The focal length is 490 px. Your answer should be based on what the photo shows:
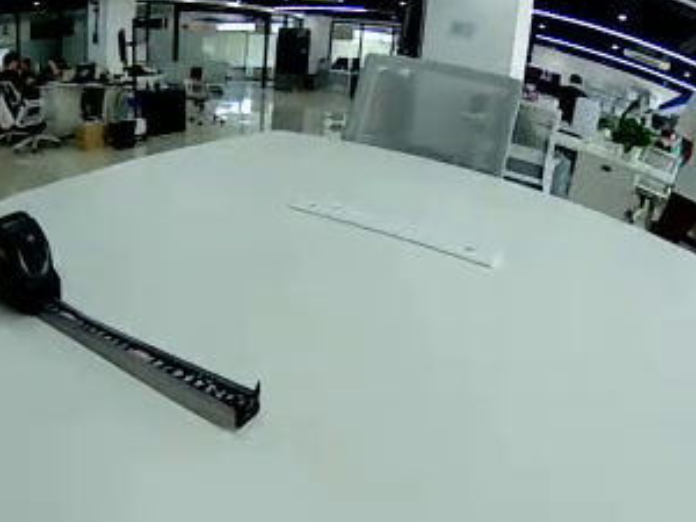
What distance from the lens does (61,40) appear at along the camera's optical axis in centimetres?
555.7

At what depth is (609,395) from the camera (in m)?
0.398

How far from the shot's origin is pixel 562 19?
5.902m

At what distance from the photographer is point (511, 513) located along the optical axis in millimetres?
263

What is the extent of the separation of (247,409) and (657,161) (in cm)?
377.3

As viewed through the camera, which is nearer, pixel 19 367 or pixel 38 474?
pixel 38 474

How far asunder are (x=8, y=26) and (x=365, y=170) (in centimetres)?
670.3

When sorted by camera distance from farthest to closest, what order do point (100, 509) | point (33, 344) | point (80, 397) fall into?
point (33, 344)
point (80, 397)
point (100, 509)

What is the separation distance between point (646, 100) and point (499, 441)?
277.86 inches

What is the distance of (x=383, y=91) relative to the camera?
1.368 metres

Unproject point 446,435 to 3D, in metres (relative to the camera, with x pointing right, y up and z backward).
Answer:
(0.071, -0.117, -0.323)

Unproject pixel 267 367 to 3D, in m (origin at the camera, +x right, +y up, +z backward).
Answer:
(-0.061, -0.081, -0.365)

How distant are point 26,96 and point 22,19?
181.8cm

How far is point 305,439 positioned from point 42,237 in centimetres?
29.8

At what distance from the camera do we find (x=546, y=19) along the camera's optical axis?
6.078 m

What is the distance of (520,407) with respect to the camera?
0.364m

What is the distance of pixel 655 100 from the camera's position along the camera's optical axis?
5762 mm

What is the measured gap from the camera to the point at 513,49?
5035 millimetres

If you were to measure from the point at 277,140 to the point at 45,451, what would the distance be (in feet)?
3.547

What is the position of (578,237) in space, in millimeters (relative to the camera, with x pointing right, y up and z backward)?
(428, 60, -848)

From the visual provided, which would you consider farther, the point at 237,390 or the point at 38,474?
the point at 237,390

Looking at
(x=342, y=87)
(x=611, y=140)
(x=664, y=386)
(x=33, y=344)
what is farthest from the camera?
(x=342, y=87)

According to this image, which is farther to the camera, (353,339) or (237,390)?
(353,339)
